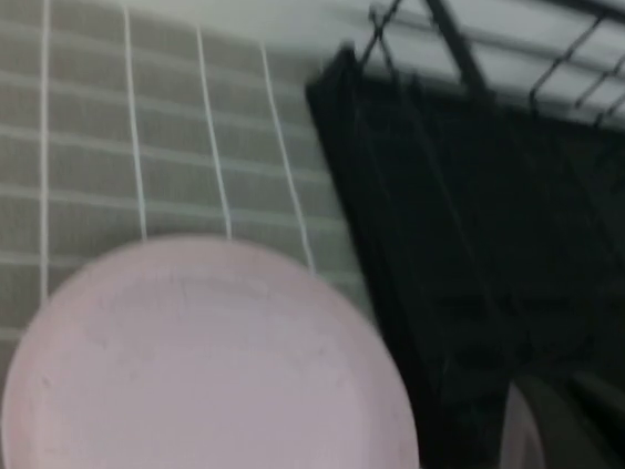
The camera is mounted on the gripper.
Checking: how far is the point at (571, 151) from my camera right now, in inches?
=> about 22.0 in
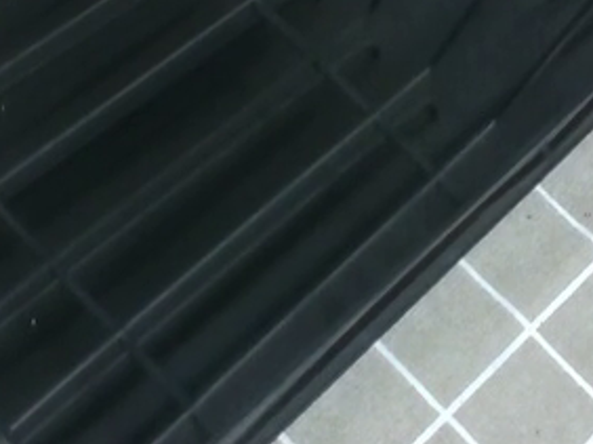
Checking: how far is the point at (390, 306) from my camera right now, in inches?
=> about 15.8 in
